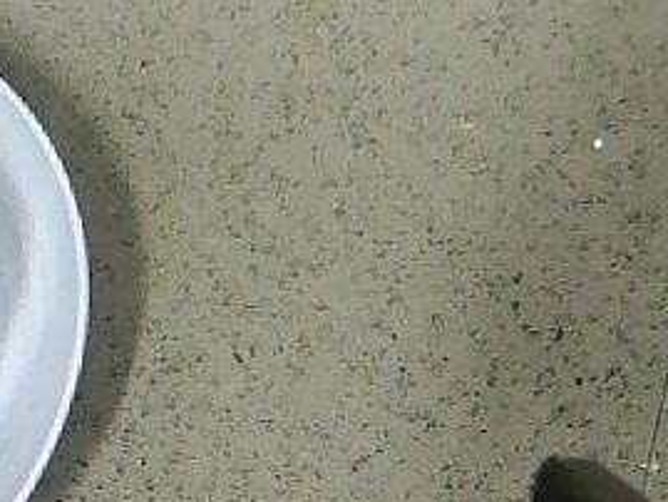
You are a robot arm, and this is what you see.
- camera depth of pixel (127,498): 35.9 cm
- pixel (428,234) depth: 39.2 cm
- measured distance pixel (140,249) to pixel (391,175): 8.4 cm
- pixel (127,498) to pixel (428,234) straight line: 12.3 cm
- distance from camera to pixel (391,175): 40.0 cm
